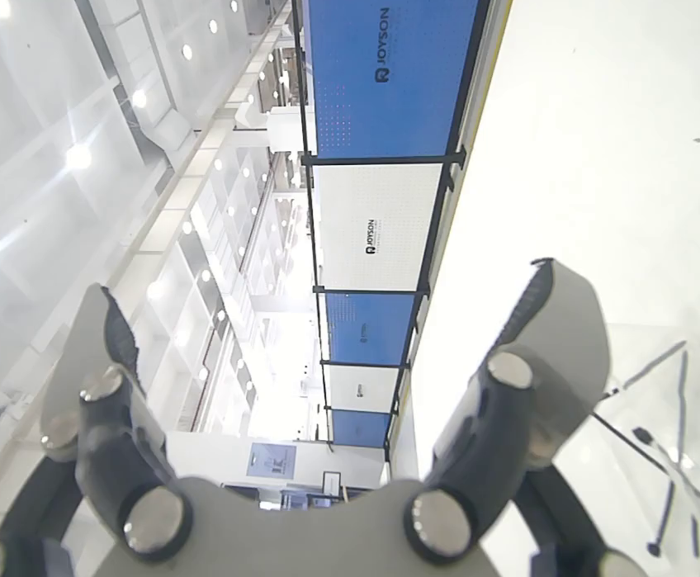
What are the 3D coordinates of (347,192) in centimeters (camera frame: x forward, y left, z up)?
(273.6, 0.6, 71.9)

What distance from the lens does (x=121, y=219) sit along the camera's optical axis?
166.37 inches

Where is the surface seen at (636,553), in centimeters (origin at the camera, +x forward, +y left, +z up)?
(22.1, -14.9, -13.8)

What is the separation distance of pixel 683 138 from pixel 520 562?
1.168 ft

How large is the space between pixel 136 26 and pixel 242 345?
4.845 metres

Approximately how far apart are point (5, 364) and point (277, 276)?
3913 millimetres

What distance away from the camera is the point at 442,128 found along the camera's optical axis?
2.403 meters

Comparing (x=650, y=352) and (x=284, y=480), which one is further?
(x=284, y=480)

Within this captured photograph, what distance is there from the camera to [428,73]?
2.156 m

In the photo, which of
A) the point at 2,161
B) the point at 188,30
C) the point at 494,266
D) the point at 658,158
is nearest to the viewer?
the point at 658,158

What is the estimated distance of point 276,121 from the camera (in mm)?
5455

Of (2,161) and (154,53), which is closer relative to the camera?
(2,161)

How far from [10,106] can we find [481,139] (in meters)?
4.133

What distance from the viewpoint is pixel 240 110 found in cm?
570.0

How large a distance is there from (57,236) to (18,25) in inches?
73.94

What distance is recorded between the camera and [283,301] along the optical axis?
636.6 centimetres

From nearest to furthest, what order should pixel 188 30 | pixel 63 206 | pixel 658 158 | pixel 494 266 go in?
pixel 658 158, pixel 494 266, pixel 63 206, pixel 188 30

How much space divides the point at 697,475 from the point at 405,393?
15.316 feet

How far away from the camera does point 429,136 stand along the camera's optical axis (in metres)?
2.442

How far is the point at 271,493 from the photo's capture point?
555.5 cm

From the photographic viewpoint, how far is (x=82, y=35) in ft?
11.162

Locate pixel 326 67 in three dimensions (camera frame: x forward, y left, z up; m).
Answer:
(2.124, 0.131, 1.318)

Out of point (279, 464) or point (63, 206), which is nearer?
point (63, 206)
